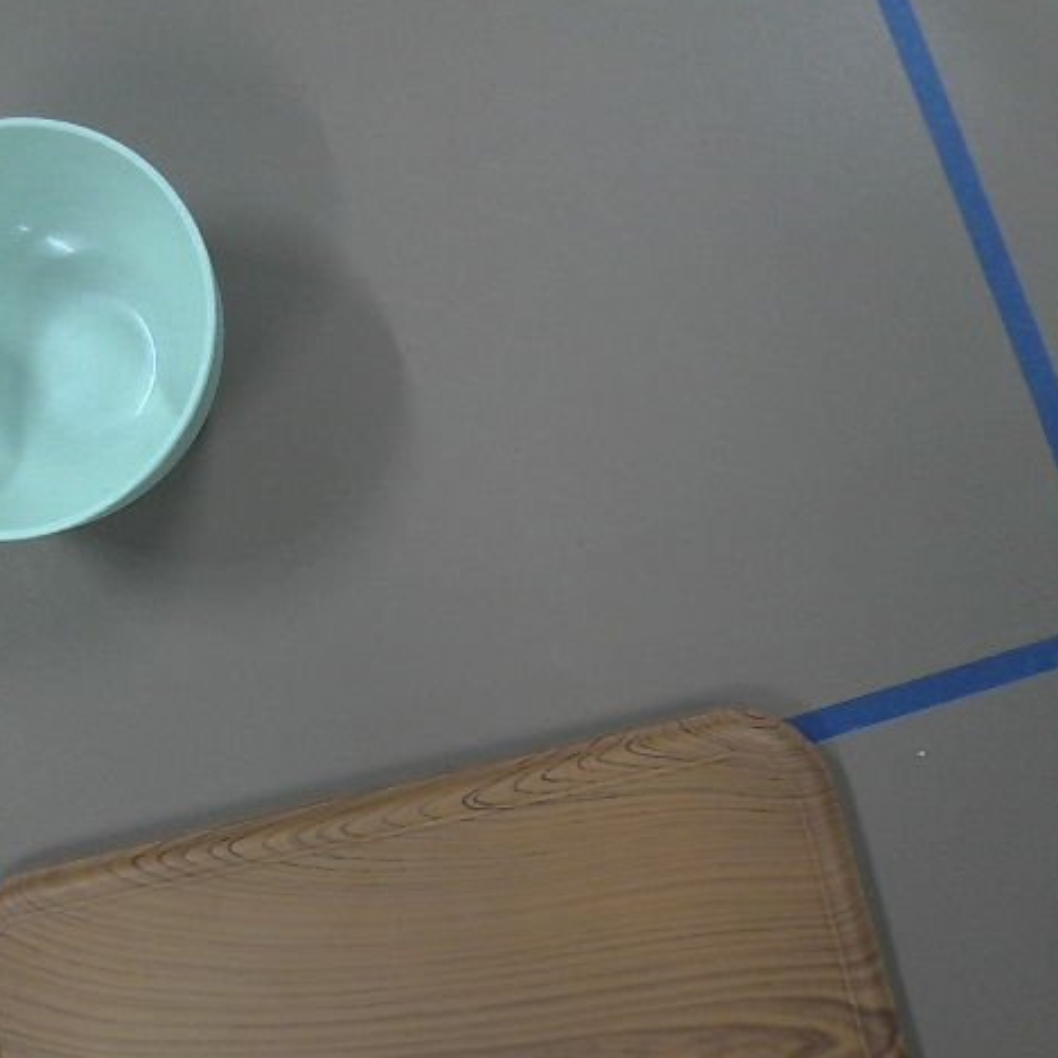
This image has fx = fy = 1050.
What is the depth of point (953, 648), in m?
0.347
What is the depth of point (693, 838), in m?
0.335
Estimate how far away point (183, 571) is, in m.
0.373
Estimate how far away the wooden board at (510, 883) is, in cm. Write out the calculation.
Actual size ≈ 28.3 cm
Edge pixels: (5, 883), (858, 883)
Size in pixels = 858 - 5 = 853 px
Depth = focal length · actual size / size in pixels = 1050 · 28.3 / 853 = 34.8 cm
